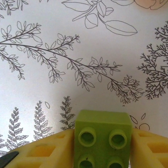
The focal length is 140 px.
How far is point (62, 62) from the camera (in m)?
0.092
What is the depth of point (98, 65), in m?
0.091
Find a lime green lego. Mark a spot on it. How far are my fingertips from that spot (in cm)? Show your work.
Where the fingertips would meet: pixel (101, 135), depth ≈ 9.3 cm
Lime green lego: pixel (102, 137), depth ≈ 7.6 cm
Forward = object depth − fingertip depth = 7.6 − 9.3 = -1.7 cm
Right of the fingertips ≈ 0.0 cm
Down from the fingertips ≈ -0.5 cm
Straight-line distance = √(forward² + right² + down²) = √((-1.7)² + 0.0² + (-0.5)²) = 1.8 cm
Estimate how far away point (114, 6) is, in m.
0.086
